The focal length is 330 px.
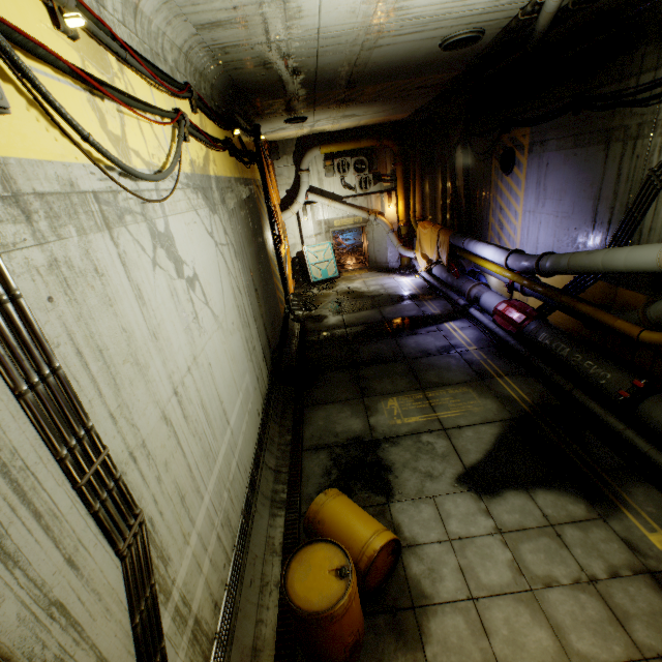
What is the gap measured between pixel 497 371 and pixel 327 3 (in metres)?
8.02

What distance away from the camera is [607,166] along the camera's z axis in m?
7.24

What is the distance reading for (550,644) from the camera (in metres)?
3.69

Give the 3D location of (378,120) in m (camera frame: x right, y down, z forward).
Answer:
(2.13, -9.51, 14.95)

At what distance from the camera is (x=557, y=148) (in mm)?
8625

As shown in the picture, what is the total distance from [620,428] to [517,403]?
173 centimetres

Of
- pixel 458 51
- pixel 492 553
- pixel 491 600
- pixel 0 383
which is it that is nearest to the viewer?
pixel 0 383

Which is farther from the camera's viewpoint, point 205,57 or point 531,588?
point 205,57

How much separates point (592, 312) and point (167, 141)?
27.0 ft

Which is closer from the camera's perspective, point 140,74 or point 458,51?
point 140,74

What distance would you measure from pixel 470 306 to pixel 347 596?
10.2m

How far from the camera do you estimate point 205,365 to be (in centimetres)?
420

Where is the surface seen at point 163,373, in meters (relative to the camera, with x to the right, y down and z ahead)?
(-1.61, 0.41, 3.18)

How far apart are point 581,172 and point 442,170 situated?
865 centimetres

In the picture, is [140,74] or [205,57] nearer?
[140,74]

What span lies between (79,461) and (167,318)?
1.69m

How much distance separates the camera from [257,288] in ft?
26.4

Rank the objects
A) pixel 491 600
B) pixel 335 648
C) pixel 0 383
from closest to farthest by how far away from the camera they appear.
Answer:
pixel 0 383 < pixel 335 648 < pixel 491 600

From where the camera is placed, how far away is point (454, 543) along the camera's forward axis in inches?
189

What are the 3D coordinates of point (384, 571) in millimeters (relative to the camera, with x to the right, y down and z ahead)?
(706, 3187, 4387)

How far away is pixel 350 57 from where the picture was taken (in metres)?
6.58

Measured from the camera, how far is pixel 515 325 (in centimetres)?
949

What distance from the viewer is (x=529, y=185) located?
995 cm
